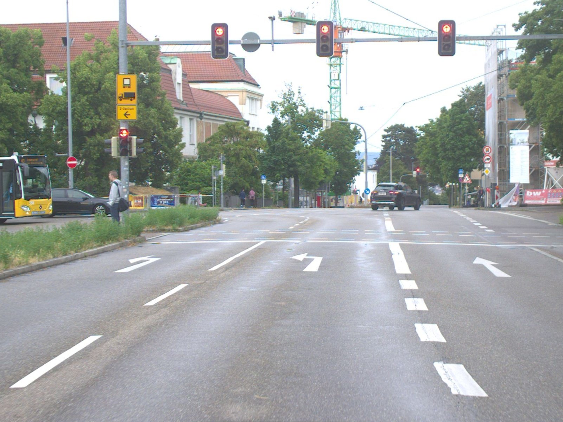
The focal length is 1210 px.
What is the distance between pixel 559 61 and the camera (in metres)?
73.3

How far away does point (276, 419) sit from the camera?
304 inches

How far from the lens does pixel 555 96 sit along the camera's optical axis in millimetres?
67210

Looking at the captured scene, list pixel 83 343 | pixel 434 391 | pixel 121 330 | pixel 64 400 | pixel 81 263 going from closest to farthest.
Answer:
pixel 64 400 → pixel 434 391 → pixel 83 343 → pixel 121 330 → pixel 81 263

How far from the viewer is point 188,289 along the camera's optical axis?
16.8 metres

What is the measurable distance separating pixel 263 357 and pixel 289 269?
10.1m

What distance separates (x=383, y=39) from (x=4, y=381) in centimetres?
2733

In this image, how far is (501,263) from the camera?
22911 millimetres

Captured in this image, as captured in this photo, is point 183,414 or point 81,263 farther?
point 81,263

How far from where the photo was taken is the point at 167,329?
40.1 feet

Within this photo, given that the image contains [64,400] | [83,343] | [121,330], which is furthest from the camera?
[121,330]

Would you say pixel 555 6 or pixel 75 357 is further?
pixel 555 6

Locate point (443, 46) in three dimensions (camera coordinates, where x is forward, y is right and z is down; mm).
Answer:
(34613, 4658, -4699)

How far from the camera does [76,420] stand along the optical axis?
7.68m

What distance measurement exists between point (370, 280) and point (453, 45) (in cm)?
1753

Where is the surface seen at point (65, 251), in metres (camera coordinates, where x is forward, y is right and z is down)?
(23.74, -4.25, 0.80)

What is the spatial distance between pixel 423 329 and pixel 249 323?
1.90 metres

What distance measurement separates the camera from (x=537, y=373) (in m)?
9.80

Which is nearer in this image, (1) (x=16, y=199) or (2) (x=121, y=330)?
(2) (x=121, y=330)

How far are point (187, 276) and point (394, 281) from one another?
3258 mm

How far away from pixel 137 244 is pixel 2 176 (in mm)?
24449

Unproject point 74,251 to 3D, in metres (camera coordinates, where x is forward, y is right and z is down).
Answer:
(24.40, -4.21, 0.82)

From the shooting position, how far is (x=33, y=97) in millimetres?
79369
